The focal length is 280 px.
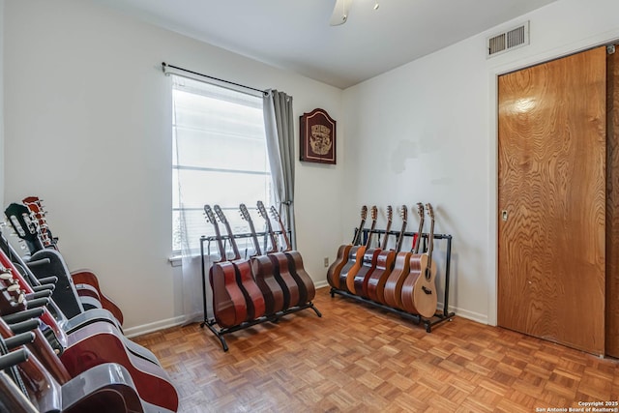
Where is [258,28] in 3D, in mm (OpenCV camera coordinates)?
(-451, -1582, 2516)

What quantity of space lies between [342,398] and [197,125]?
247 centimetres

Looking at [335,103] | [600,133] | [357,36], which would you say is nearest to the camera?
[600,133]

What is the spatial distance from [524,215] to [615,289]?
2.38 feet

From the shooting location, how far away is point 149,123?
2398mm

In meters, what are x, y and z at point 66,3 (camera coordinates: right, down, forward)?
(-1.76, -1.47, 2.05)

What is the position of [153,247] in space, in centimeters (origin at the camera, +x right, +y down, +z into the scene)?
(-134, 35, 243)

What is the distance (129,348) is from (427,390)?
1624 mm

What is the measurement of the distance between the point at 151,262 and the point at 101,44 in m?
1.77

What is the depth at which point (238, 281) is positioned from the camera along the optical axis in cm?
235

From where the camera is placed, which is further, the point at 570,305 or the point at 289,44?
the point at 289,44

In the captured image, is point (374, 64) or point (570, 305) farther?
point (374, 64)

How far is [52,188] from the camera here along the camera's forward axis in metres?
2.01

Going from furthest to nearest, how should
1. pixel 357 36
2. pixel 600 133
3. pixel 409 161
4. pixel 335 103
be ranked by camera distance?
1. pixel 335 103
2. pixel 409 161
3. pixel 357 36
4. pixel 600 133

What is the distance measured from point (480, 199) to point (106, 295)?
3.25 m

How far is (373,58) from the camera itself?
3.03 metres

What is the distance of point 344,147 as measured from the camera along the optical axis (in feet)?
12.7

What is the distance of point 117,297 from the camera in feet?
7.42

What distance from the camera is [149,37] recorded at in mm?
2385

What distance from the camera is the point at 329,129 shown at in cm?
368

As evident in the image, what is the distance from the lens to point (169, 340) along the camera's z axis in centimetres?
227

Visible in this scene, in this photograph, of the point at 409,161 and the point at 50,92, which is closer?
the point at 50,92

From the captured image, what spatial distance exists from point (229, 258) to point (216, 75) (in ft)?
5.85
